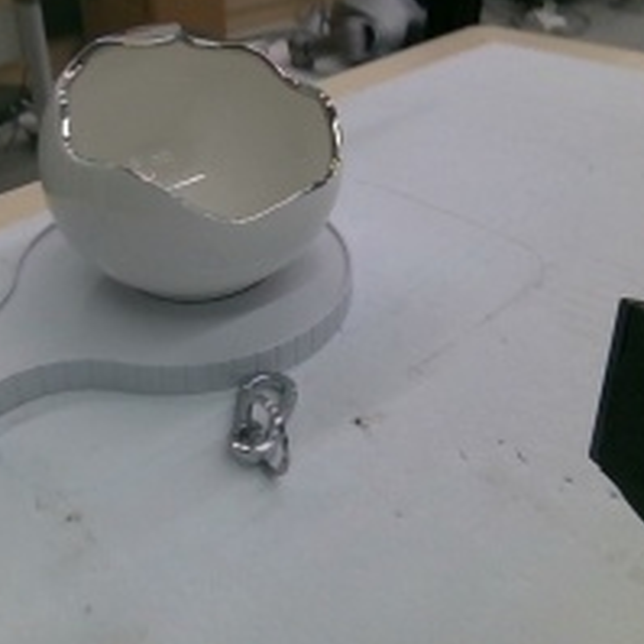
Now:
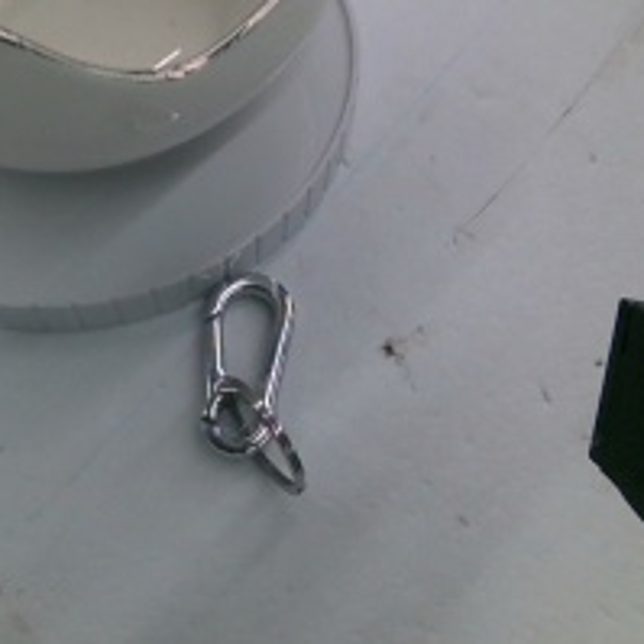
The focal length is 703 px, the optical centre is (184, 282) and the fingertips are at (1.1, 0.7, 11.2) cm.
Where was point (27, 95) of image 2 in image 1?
[165, 222]
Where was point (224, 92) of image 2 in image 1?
[265, 245]
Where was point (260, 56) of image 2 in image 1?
[284, 230]
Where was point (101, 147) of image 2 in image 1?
[196, 265]
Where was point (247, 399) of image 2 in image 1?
[260, 430]
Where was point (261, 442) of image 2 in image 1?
[265, 451]
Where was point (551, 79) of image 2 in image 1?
[479, 301]
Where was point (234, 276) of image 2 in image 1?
[261, 372]
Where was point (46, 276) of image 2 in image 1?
[147, 350]
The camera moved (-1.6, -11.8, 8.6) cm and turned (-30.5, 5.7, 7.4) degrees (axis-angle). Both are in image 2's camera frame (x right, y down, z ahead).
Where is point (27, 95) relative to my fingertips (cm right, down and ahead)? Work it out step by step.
In image 1: (165, 222)
Lens distortion: small
Corrected for the turn = (165, 222) rotated by (30.5, -5.7, -7.4) degrees = (43, -210)
Shift in y = -210 − 95 = -305 px
Pixels from centre = -210 − 282 = -492 px
Depth = (focal length × move down − pixels from centre × move ahead) ÷ shift = (703 × (-11.8) − (-492) × 8.6) ÷ (-305) = (-8295.4 − (-4231.2)) ÷ (-305) = -4064.2 ÷ (-305) = 13.3 cm
Right of the camera = (x − centre x) × depth ÷ focal length = (27 − 184) × 13.3 ÷ 703 = -3.0 cm
Down from the camera = (y − centre y) × depth ÷ focal length = (95 − 282) × 13.3 ÷ 703 = -3.5 cm
From the fingertips = (right, down, depth) − fingertips = (-3.0, -3.5, 13.3) − (1.1, 0.7, 11.2) = (-4.1, -4.2, 2.1) cm
Would the fingertips close on that exact spot? no
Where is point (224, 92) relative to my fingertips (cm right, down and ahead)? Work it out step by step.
In image 1: (265, 245)
Lens distortion: small
Corrected for the turn = (265, 245) rotated by (30.5, -5.7, -7.4) degrees = (168, -189)
Shift in y = -189 − 92 = -281 px
Pixels from centre = -189 − 282 = -471 px
Depth = (focal length × move down − pixels from centre × move ahead) ÷ shift = (703 × (-11.8) − (-471) × 8.6) ÷ (-281) = (-8295.4 − (-4050.6)) ÷ (-281) = -4244.8 ÷ (-281) = 15.1 cm
Right of the camera = (x − centre x) × depth ÷ focal length = (224 − 184) × 15.1 ÷ 703 = 0.9 cm
Down from the camera = (y − centre y) × depth ÷ focal length = (92 − 282) × 15.1 ÷ 703 = -4.1 cm
From the fingertips = (right, down, depth) − fingertips = (0.9, -4.1, 15.1) − (1.1, 0.7, 11.2) = (-0.2, -4.8, 3.9) cm
Would the fingertips close on that exact spot? no
